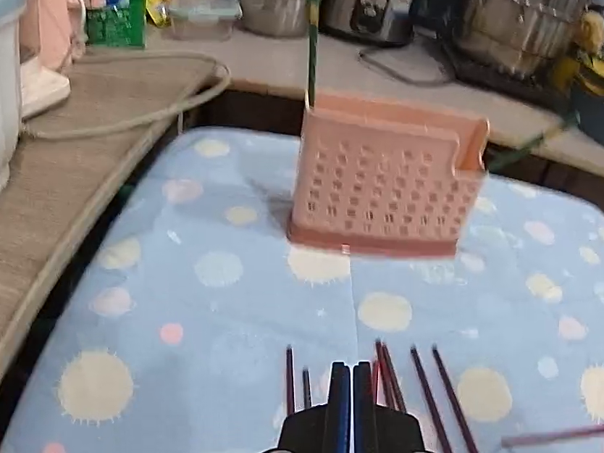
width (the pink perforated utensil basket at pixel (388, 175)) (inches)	7.2
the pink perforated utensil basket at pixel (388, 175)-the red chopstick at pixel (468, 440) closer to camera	red chopstick
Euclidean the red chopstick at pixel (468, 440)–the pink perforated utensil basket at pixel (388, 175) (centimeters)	24.4
